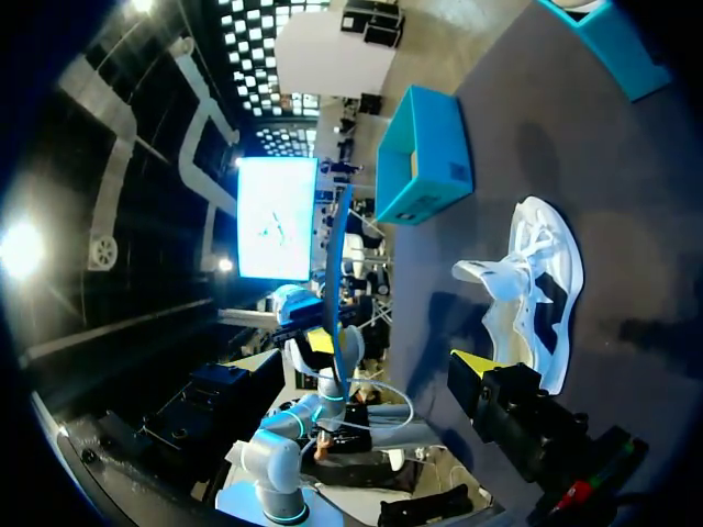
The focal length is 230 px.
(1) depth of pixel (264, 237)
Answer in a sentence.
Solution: The depth of pixel (264, 237) is 1.74 meters.
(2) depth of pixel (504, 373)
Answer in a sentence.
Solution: The depth of pixel (504, 373) is 0.07 meters.
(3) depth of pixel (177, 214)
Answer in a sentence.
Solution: The depth of pixel (177, 214) is 3.36 meters.
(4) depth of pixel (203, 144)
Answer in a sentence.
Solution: The depth of pixel (203, 144) is 3.60 meters.
